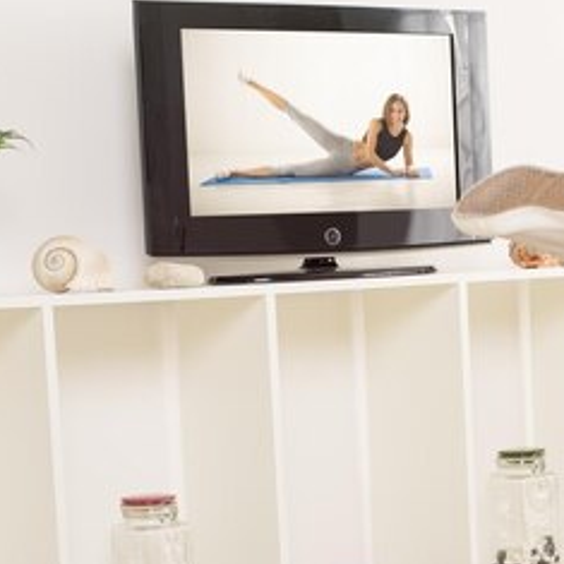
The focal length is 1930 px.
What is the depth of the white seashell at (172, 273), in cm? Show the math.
Edges: (144, 275), (206, 275)
Real span ≈ 10.8 cm
Span in the image = 206 − 144 = 62 px
Distance from the camera = focal length × real span ÷ span in the image = 1930 × 10.8 ÷ 62 = 336.2 cm
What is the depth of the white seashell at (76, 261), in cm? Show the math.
Edges: (30, 265), (111, 265)
Real span ≈ 13.3 cm
Span in the image = 111 − 30 = 81 px
Distance from the camera = focal length × real span ÷ span in the image = 1930 × 13.3 ÷ 81 = 316.9 cm
